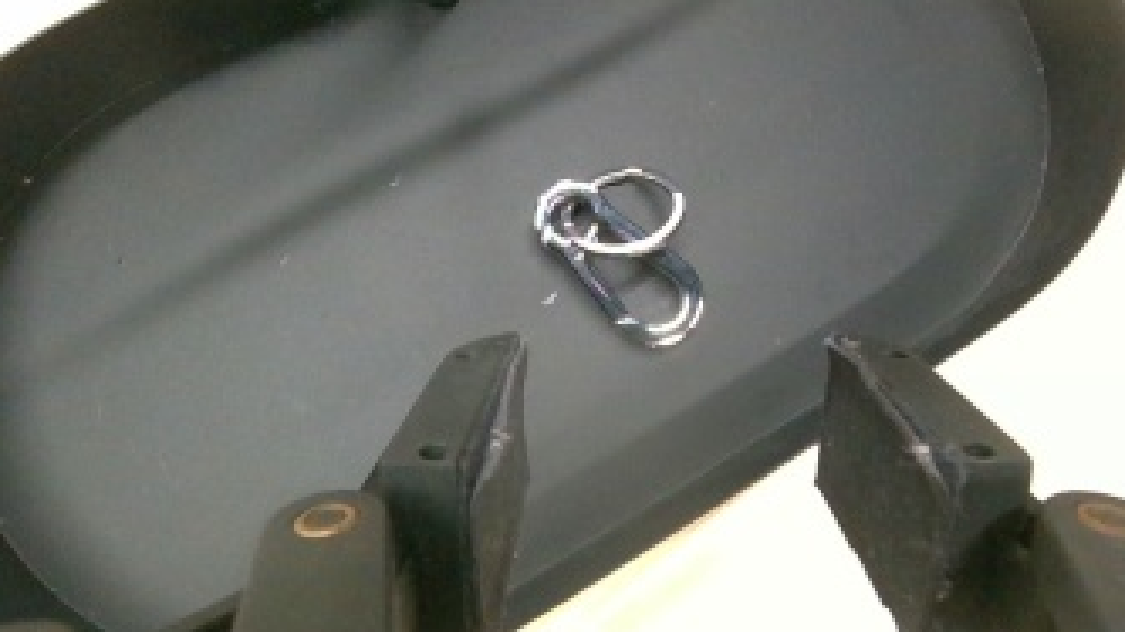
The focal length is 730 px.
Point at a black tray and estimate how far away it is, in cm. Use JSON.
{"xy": [214, 197], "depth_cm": 17.5}
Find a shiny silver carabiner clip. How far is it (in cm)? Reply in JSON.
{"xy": [572, 201], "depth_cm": 18.6}
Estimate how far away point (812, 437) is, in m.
0.186
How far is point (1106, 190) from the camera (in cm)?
17.9
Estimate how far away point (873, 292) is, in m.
0.193
